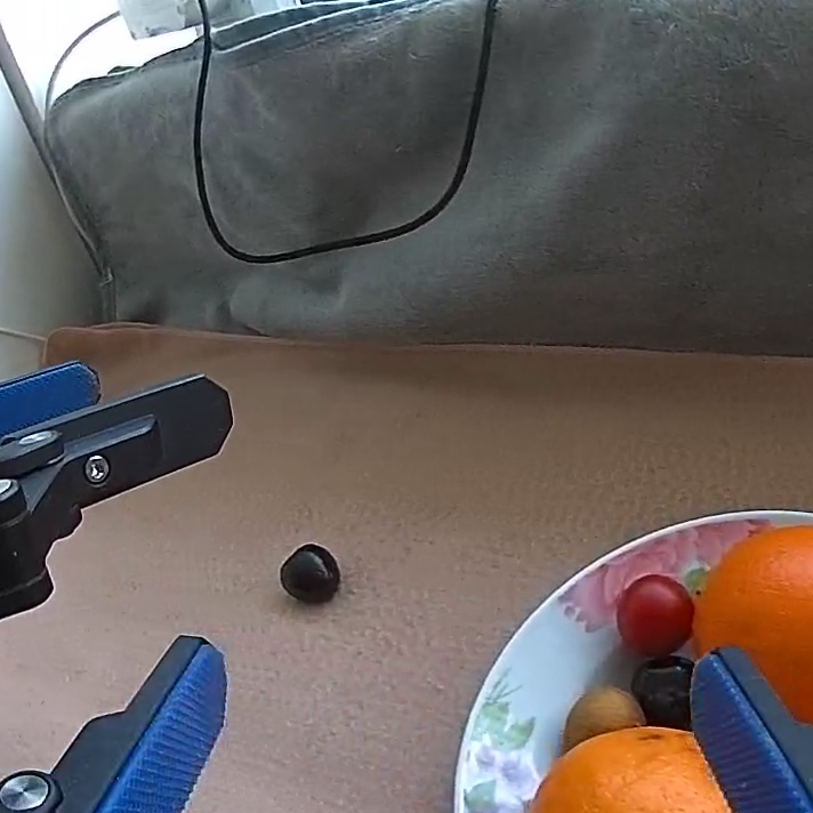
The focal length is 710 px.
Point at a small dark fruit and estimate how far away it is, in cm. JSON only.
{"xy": [660, 683], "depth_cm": 20.1}
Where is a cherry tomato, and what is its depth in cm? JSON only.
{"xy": [653, 606], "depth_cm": 20.6}
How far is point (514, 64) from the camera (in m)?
0.256
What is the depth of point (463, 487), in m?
0.313
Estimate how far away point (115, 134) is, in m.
0.373
